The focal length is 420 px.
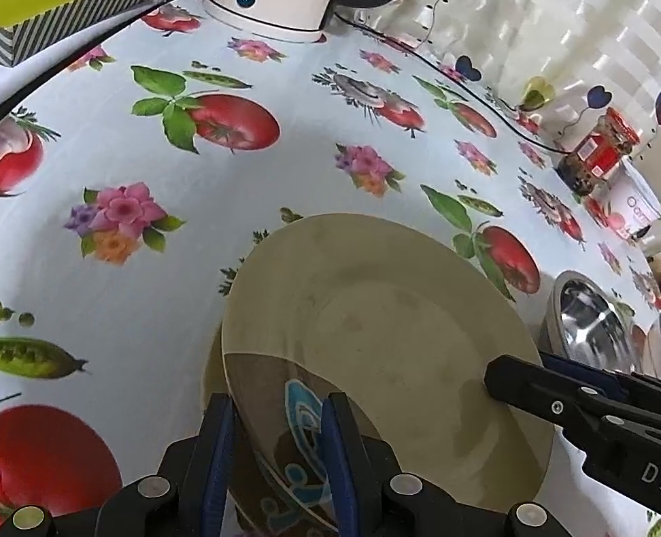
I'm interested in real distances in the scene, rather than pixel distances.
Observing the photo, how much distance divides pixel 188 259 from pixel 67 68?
191 mm

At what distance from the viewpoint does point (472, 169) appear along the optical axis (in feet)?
1.282

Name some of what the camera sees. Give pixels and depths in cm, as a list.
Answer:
- striped tray [11, 45]: 21.3 cm
- beige plate [386, 348]: 17.0 cm

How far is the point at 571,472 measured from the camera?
22.7 centimetres

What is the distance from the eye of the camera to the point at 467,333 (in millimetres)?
191

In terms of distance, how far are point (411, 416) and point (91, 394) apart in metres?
0.129

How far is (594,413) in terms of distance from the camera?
117 millimetres

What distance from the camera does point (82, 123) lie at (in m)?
0.219

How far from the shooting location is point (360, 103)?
14.62 inches

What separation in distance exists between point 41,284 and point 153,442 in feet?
0.289

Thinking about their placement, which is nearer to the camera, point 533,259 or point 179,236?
point 179,236

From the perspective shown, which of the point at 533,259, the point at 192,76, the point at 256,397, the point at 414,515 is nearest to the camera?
the point at 414,515

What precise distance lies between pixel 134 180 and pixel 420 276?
0.160 meters

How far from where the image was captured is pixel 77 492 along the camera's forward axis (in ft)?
0.385

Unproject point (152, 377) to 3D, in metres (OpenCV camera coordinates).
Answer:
(-0.073, 0.045, 0.157)

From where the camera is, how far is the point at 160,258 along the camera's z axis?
0.625 feet

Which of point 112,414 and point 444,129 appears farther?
point 444,129

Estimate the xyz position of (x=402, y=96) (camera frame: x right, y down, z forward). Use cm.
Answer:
(8.2, -18.7, 42.8)
